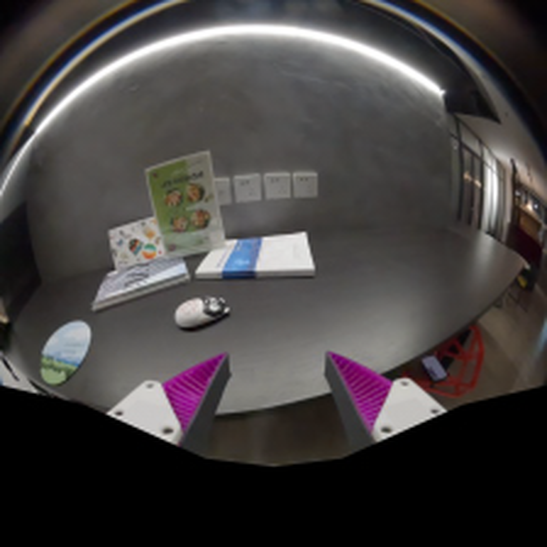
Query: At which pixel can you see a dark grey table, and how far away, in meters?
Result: (x=318, y=318), 0.37 m
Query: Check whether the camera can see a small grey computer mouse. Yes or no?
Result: yes
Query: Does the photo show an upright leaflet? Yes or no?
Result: yes
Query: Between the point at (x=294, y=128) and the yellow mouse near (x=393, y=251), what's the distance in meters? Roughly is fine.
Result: no yellow mouse in this image
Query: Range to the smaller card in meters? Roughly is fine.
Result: 0.63 m
